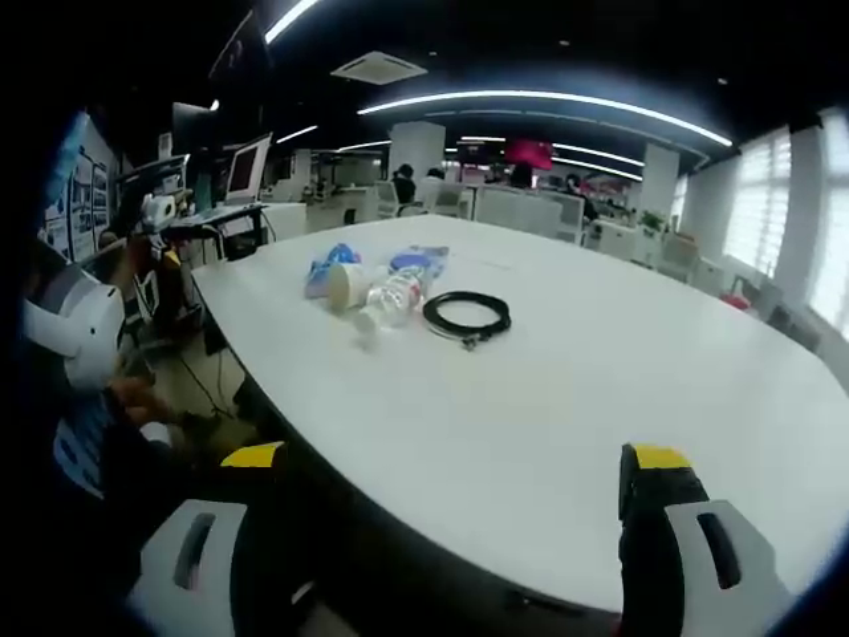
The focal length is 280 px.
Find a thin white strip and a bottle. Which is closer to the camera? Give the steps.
Thin white strip: pixel (464, 93), depth: about 326.3 cm
Bottle: pixel (393, 299), depth: about 36.0 cm
Depths: 36.0 < 326.3
Closer: bottle
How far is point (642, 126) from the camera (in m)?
3.07
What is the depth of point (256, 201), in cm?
68.6
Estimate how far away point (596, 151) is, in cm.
429.7
